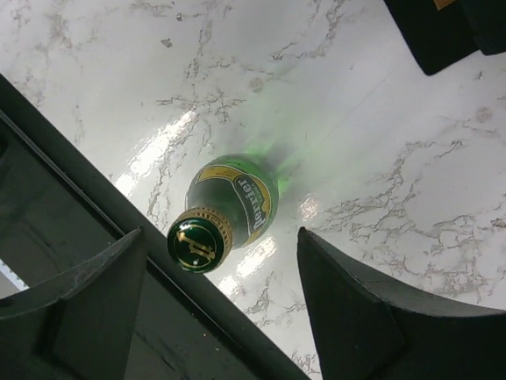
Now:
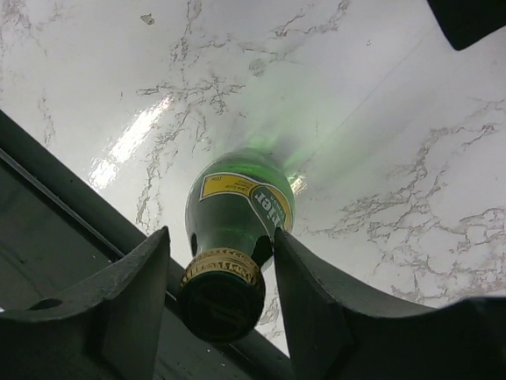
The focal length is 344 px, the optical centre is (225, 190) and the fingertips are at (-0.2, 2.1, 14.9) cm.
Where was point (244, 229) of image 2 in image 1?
[224, 201]
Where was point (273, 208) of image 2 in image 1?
[252, 191]
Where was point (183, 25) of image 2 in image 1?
[196, 48]
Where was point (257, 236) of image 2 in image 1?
[236, 209]
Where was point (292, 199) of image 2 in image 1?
[275, 191]
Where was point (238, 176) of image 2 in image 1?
[227, 167]
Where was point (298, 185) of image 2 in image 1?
[288, 187]
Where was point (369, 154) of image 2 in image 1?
[352, 162]
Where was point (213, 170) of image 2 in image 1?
[210, 164]
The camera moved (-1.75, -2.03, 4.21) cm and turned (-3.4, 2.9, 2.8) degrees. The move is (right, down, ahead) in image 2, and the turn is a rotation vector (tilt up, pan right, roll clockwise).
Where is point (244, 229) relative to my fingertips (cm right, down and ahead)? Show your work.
Match in image 1: (224, 201)
Lens distortion: small
Without the rotation = (224, 201) rotated by (3.4, -2.9, -2.8) degrees = (207, 181)
Parallax in y = 181 - 229 = -48 px
Pixels from centre = 181 - 190 = -9 px
Depth = (focal length * move down - pixels from centre * move ahead) / parallax = (344 * (-2.03) - (-9) * 4.21) / (-48) = (-698.32 - (-37.89)) / (-48) = -660.43 / (-48) = 13.8 cm
Right of the camera = (x - centre x) * depth / focal length = (244 - 225) * 13.8 / 344 = 0.8 cm
Down from the camera = (y - centre y) * depth / focal length = (229 - 190) * 13.8 / 344 = 1.6 cm
Offset = (right, down, depth) - fingertips = (0.8, 1.6, 13.8) - (-0.2, 2.1, 14.9) = (1.0, -0.5, -1.1) cm
Would the fingertips close on that exact spot? maybe
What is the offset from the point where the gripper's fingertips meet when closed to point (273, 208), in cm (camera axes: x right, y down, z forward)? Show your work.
Match in image 1: (252, 191)
Lens distortion: small
Without the rotation = (252, 191) rotated by (3.4, -2.9, -2.8) degrees = (234, 170)
Parallax in x = 234 - 273 = -39 px
Pixels from centre = 234 - 225 = 9 px
Depth = (focal length * move right - pixels from centre * move ahead) / parallax = (344 * (-1.75) - 9 * 4.21) / (-39) = (-602 - 37.89) / (-39) = -639.89 / (-39) = 16.4 cm
Right of the camera = (x - centre x) * depth / focal length = (273 - 225) * 16.4 / 344 = 2.3 cm
Down from the camera = (y - centre y) * depth / focal length = (208 - 190) * 16.4 / 344 = 0.9 cm
Offset = (right, down, depth) - fingertips = (2.3, 0.9, 16.4) - (-0.2, 2.1, 14.9) = (2.5, -1.2, 1.5) cm
Would the fingertips close on that exact spot? no
